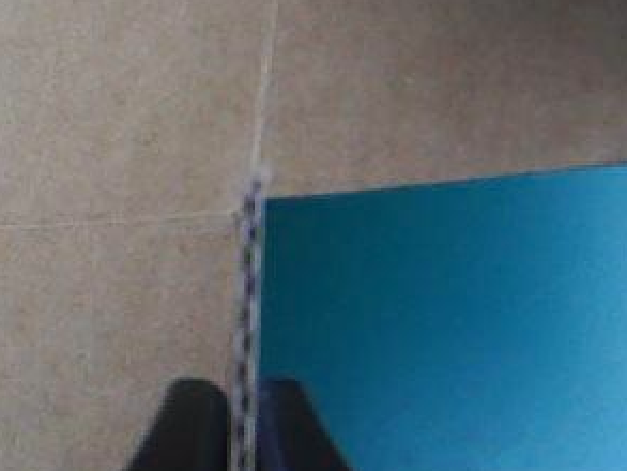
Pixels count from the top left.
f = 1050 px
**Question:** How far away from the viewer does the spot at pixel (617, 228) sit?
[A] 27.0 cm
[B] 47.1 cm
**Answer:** [A] 27.0 cm

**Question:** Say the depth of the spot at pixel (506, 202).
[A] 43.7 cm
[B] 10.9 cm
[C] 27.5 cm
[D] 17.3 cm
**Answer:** [C] 27.5 cm

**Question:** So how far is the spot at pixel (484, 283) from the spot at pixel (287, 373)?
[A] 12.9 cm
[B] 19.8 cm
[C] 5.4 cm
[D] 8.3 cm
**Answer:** [C] 5.4 cm

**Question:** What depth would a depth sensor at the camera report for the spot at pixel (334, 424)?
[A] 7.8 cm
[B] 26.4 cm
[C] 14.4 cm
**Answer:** [B] 26.4 cm

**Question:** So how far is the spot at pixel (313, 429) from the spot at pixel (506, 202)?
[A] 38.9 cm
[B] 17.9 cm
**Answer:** [B] 17.9 cm

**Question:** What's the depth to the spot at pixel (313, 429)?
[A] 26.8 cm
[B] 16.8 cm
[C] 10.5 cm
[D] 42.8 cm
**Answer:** [C] 10.5 cm

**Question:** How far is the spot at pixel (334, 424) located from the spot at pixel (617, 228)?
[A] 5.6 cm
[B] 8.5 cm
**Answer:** [B] 8.5 cm

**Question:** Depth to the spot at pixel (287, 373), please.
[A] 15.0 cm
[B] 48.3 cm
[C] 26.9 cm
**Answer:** [C] 26.9 cm

